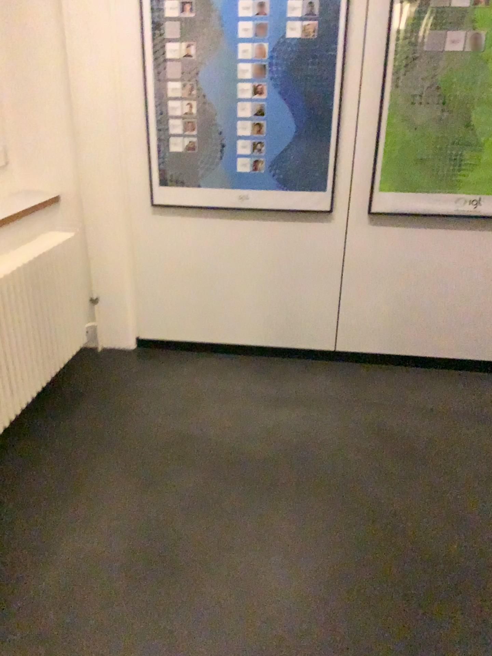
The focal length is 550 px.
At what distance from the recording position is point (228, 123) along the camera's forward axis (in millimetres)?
2596

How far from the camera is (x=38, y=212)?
2648 mm

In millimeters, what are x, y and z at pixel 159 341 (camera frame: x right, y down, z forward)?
(-496, 115, 3139)

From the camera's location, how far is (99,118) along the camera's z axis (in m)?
2.67

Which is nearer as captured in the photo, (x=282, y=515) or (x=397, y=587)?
(x=397, y=587)

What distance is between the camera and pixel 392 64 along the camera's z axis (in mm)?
2420

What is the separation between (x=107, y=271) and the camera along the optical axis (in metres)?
2.99

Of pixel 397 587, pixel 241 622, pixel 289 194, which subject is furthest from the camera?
pixel 289 194

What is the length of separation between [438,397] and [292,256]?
102cm

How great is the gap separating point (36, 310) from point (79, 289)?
1.71ft

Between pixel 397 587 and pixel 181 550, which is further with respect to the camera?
pixel 181 550

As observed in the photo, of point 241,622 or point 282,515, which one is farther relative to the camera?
point 282,515

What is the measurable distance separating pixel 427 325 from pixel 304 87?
1.36 metres

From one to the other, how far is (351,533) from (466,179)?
1694mm

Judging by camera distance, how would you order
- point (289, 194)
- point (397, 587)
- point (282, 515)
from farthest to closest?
point (289, 194)
point (282, 515)
point (397, 587)

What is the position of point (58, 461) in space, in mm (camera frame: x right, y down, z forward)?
(-744, 562, 2180)

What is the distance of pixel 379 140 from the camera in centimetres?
256

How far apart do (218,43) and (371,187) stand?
97cm

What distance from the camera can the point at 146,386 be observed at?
2740mm

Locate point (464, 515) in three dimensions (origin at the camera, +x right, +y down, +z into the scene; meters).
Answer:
(0.78, 0.69, 1.95)

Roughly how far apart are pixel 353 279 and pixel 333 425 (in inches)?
32.3

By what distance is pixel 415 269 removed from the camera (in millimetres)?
2795

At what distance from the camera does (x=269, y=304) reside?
297 centimetres
